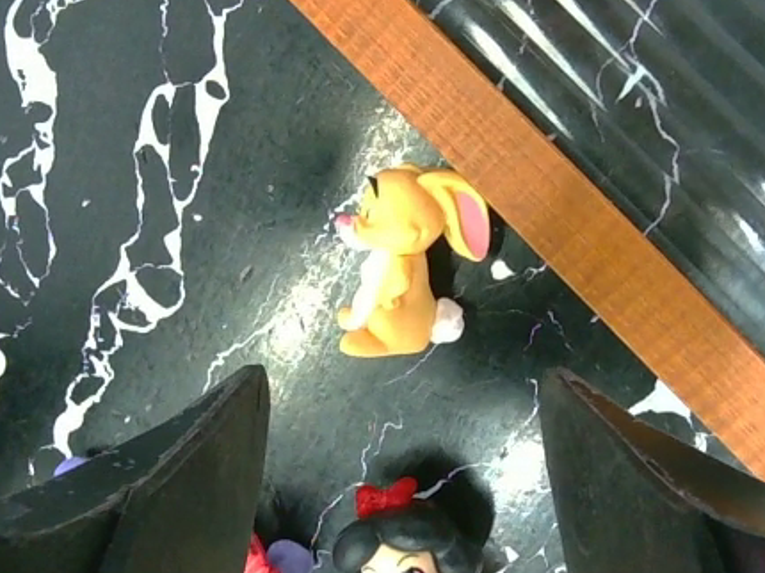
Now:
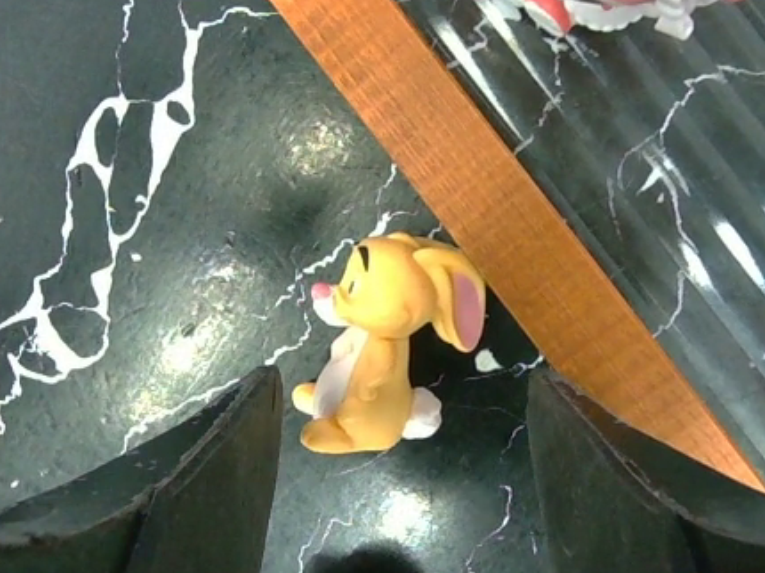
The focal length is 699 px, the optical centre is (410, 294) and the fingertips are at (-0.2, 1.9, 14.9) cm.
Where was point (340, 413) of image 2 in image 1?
[371, 323]
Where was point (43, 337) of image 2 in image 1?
[133, 294]
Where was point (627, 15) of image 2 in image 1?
out of view
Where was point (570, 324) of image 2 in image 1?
[570, 235]
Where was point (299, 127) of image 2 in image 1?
[315, 86]
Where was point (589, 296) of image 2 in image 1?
[583, 206]
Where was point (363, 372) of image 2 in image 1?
[387, 286]
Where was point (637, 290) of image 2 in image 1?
[625, 194]
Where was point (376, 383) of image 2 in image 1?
[399, 294]
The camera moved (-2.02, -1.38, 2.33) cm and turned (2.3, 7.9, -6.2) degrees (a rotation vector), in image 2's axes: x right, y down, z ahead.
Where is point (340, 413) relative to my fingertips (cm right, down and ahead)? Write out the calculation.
Same point in image 1: (371, 323)
Lens distortion: small
With the camera's turn undone = (371, 323) rotated by (-2.3, -7.9, 6.2) degrees = (268, 342)
Shift in x = 268 − 340 = -72 px
Pixels from centre = 268 − 410 = -142 px
Depth = (focal length × move right − pixels from centre × move ahead) ÷ shift = (699 × (-2.02) − (-142) × 2.33) ÷ (-72) = (-1411.98 − (-330.86)) ÷ (-72) = -1081.12 ÷ (-72) = 15.0 cm
Right of the camera = (x − centre x) × depth ÷ focal length = (340 − 410) × 15.0 ÷ 699 = -1.5 cm
Down from the camera = (y − centre y) × depth ÷ focal length = (413 − 294) × 15.0 ÷ 699 = 2.6 cm
Offset = (right, down, depth) − fingertips = (-1.5, 2.6, 15.0) − (-0.2, 1.9, 14.9) = (-1.3, 0.7, 0.1) cm
Would the fingertips close on that exact spot? yes
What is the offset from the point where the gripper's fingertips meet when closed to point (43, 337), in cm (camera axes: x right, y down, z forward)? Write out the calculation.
Same point in image 1: (133, 294)
Lens distortion: small
With the camera's turn undone = (133, 294) rotated by (-2.3, -7.9, 6.2) degrees = (15, 286)
Shift in y = 286 − 337 = -51 px
Pixels from centre = 286 − 294 = -8 px
Depth = (focal length × move down − pixels from centre × move ahead) ÷ shift = (699 × (-1.38) − (-8) × 2.33) ÷ (-51) = (-964.62 − (-18.64)) ÷ (-51) = -945.98 ÷ (-51) = 18.5 cm
Right of the camera = (x − centre x) × depth ÷ focal length = (43 − 410) × 18.5 ÷ 699 = -9.7 cm
Down from the camera = (y − centre y) × depth ÷ focal length = (337 − 294) × 18.5 ÷ 699 = 1.1 cm
Offset = (right, down, depth) − fingertips = (-9.7, 1.1, 18.5) − (-0.2, 1.9, 14.9) = (-9.5, -0.8, 3.6) cm
Would the fingertips close on that exact spot? no
